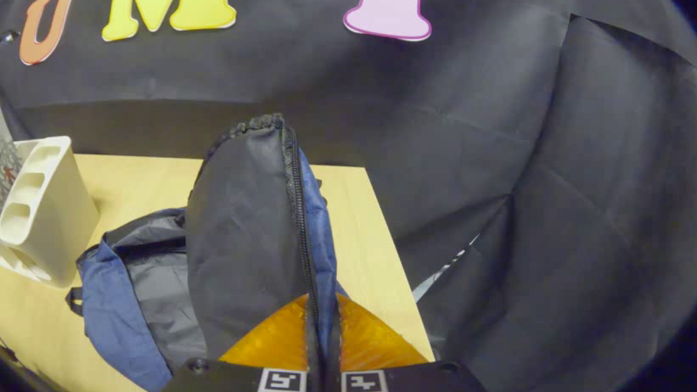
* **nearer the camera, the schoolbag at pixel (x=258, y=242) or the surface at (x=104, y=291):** the schoolbag at pixel (x=258, y=242)
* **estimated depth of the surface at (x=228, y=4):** 0.386 m
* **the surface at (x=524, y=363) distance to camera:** 0.544 m
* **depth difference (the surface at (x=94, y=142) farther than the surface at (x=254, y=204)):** 0.384 m
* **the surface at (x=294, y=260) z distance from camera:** 0.139 m
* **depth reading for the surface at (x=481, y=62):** 0.510 m
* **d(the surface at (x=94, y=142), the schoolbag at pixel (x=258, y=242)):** 0.802 m
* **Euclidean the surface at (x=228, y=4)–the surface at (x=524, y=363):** 1.238 m
